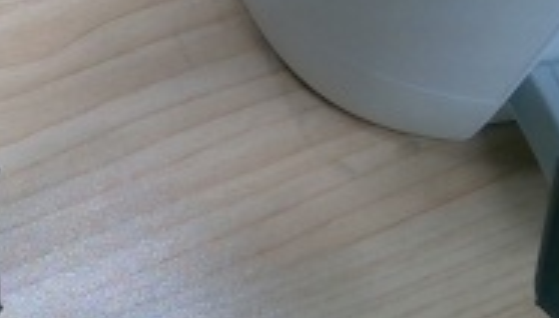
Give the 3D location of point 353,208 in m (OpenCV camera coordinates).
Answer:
(0.015, 0.011, 0.143)

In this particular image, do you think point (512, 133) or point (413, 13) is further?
point (512, 133)

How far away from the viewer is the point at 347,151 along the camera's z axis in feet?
0.49

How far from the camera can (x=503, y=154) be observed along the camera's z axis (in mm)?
155

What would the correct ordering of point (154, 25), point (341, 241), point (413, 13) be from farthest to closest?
1. point (154, 25)
2. point (341, 241)
3. point (413, 13)

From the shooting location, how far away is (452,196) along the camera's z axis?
0.15 meters

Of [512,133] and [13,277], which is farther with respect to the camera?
[512,133]

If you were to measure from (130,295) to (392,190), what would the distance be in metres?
0.06

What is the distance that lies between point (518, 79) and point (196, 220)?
0.223ft

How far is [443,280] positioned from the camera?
0.453 feet

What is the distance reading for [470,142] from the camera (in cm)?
15.5

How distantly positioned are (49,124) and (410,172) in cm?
8.2

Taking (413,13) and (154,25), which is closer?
(413,13)

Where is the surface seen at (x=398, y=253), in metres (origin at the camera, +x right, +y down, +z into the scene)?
(0.024, 0.020, 0.140)

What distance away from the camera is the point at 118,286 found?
0.13 m

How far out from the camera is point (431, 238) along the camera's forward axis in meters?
0.14

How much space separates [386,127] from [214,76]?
0.136ft

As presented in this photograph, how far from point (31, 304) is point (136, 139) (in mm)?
43

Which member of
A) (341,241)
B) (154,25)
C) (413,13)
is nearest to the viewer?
(413,13)

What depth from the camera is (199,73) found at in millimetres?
156

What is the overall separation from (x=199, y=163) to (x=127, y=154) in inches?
0.64

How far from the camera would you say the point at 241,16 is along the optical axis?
6.53 inches

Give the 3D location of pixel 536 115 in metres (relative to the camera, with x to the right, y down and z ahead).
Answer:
(0.048, -0.008, 0.130)
